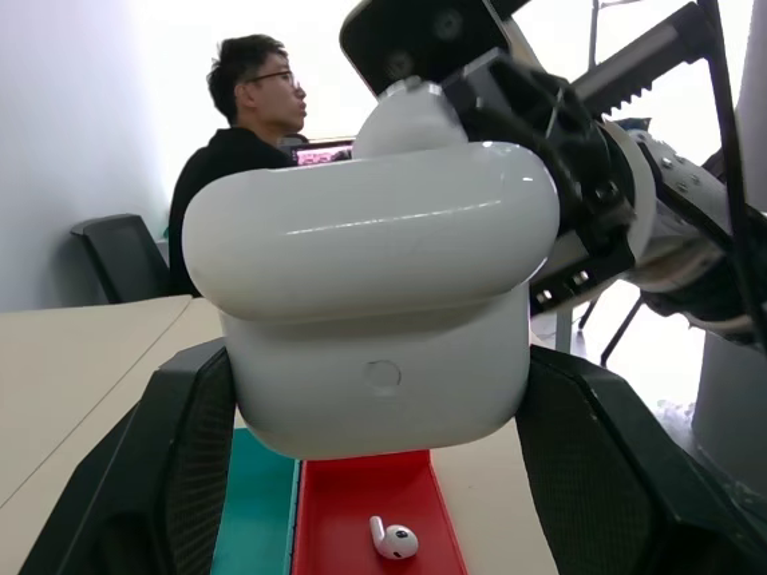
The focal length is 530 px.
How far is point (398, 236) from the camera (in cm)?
7.3
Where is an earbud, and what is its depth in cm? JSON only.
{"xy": [395, 542], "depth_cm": 27.9}
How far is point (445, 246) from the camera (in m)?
0.073
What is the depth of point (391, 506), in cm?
32.2
